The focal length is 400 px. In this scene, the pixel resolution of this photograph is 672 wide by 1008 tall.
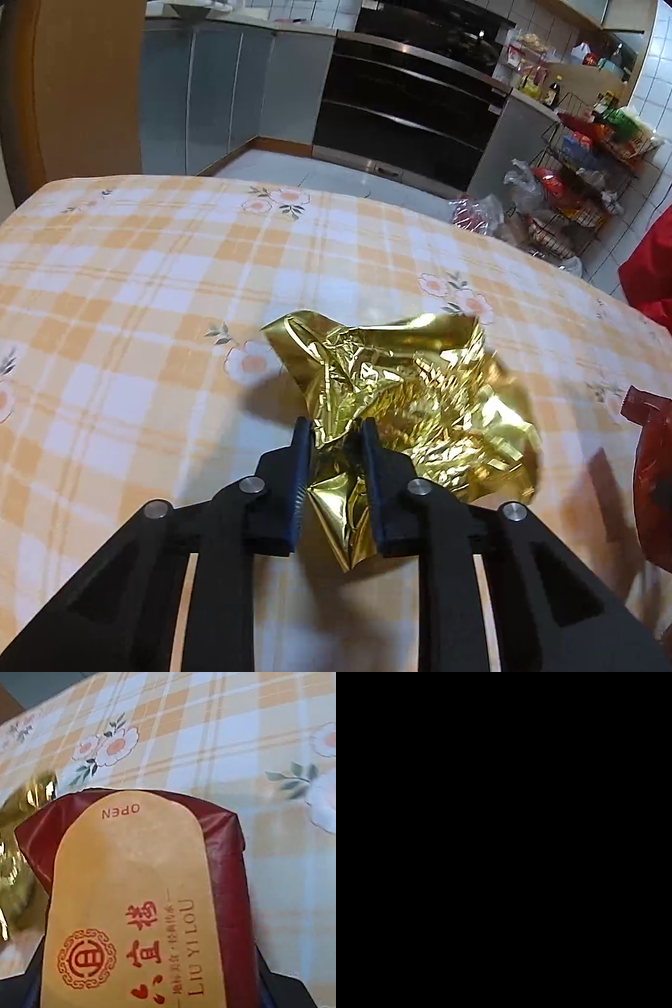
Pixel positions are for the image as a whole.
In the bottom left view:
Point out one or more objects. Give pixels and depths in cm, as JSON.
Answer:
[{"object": "red packet", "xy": [139, 982], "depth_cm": 8.7}]

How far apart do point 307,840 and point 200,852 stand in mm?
79

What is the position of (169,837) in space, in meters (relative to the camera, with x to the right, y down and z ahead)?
(0.000, -0.001, 0.106)

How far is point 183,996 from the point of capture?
0.084m

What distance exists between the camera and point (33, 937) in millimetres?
216

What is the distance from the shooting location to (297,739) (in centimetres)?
19.8

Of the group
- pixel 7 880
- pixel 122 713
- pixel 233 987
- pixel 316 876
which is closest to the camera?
pixel 233 987

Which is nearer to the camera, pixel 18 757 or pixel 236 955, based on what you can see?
pixel 236 955

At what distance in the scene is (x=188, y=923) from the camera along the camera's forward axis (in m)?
0.093

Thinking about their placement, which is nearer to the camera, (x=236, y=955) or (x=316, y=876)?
(x=236, y=955)

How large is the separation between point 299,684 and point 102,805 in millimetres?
168

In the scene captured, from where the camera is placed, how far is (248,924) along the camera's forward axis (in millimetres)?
96

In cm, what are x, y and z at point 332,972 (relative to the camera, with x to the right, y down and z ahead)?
(6.0, 4.7, 12.8)

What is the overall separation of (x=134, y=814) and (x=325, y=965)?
0.288ft

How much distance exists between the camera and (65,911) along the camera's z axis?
9.8 centimetres

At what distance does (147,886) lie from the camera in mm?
98

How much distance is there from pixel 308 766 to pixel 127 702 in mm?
183

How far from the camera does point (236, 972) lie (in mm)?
88
